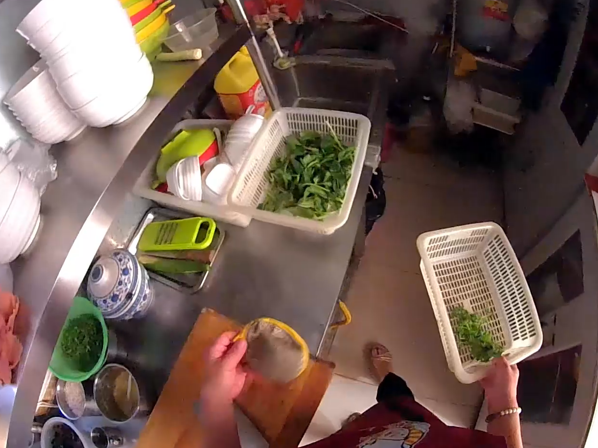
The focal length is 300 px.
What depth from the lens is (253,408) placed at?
1.755 ft

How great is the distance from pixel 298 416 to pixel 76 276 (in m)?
0.457

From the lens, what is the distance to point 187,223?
0.784 m

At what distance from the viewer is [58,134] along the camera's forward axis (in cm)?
42.8

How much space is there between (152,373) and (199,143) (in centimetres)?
66.1

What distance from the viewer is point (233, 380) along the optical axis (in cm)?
39.6

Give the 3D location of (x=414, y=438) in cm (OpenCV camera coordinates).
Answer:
(14.5, 25.0, 26.2)

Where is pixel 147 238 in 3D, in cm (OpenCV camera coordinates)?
(-45.8, 4.0, 81.2)

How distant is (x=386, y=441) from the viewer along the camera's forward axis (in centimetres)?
27.4

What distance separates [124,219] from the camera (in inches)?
31.16

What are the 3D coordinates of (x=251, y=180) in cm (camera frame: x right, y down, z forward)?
(-11.2, -10.4, 69.7)

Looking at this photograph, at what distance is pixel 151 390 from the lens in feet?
2.012

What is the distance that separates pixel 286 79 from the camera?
4.177ft

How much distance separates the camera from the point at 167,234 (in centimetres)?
79.1
